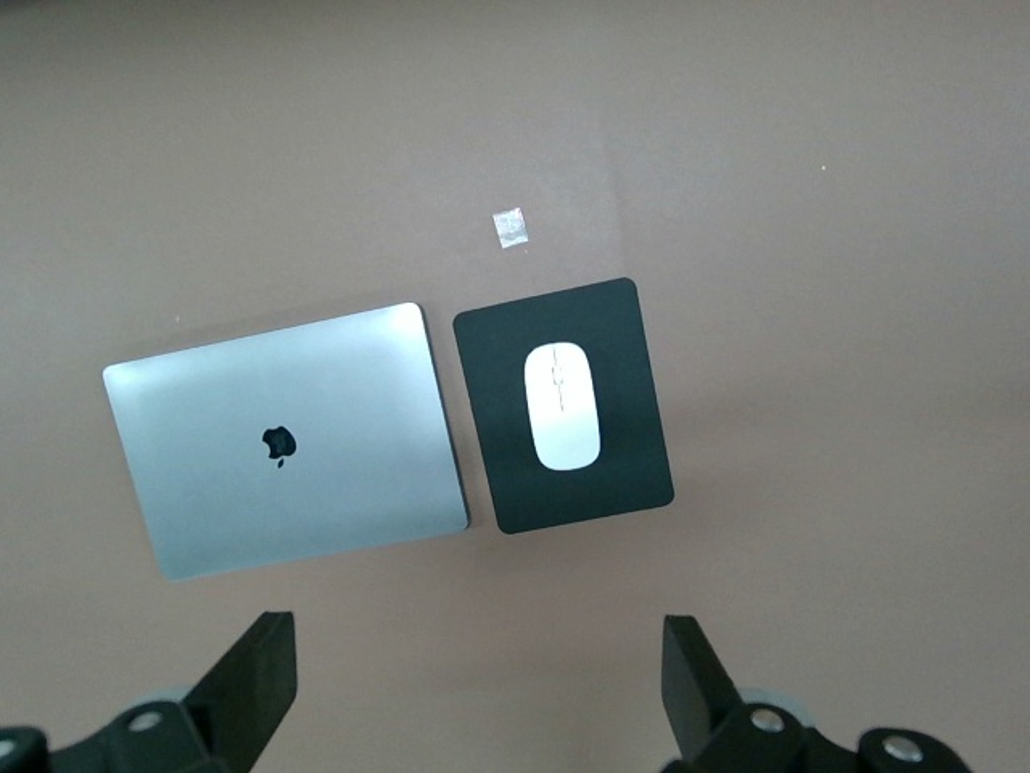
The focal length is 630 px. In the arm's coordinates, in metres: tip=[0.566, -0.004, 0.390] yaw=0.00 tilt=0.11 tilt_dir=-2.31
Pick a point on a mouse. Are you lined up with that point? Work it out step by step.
Mouse: pixel (564, 405)
Going straight down, the gripper lands at: (541, 388)
Gap right in the image ≈ 0.020 m
Gap up in the image ≈ -0.015 m
Image right, in the arm's axes = (cos(yaw), sin(yaw)) = (cos(0.00), sin(0.00)) = (1.000, 0.000)
Image up, in the arm's axes = (-sin(yaw), cos(yaw)) = (0.000, 1.000)
Move = gap right * image right + gap up * image up = 0.020 * (1.000, 0.000) + (-0.015) * (0.000, 1.000) = (0.020, -0.015) m
New position = tip + move = (0.566, -0.004) + (0.020, -0.015) = (0.586, -0.019) m
Distance to move = sqrt(0.020^2 + (-0.015)^2) = 0.025 m
Lined up (within 0.02 m)? 0.025 >= 0.02, so no
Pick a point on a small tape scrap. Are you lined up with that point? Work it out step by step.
Small tape scrap: pixel (510, 227)
Going straight down, the gripper lands at: (541, 388)
Gap right in the image ≈ -0.025 m
Gap up in the image ≈ 0.139 m
Image right, in the arm's axes = (cos(yaw), sin(yaw)) = (cos(0.00), sin(0.00)) = (1.000, 0.000)
Image up, in the arm's axes = (-sin(yaw), cos(yaw)) = (0.000, 1.000)
Move = gap right * image right + gap up * image up = -0.025 * (1.000, 0.000) + 0.139 * (0.000, 1.000) = (-0.025, 0.139) m
New position = tip + move = (0.566, -0.004) + (-0.025, 0.139) = (0.541, 0.135) m
Distance to move = sqrt((-0.025)^2 + 0.139^2) = 0.141 m
Lined up (within 0.02 m)? 0.141 >= 0.02, so no
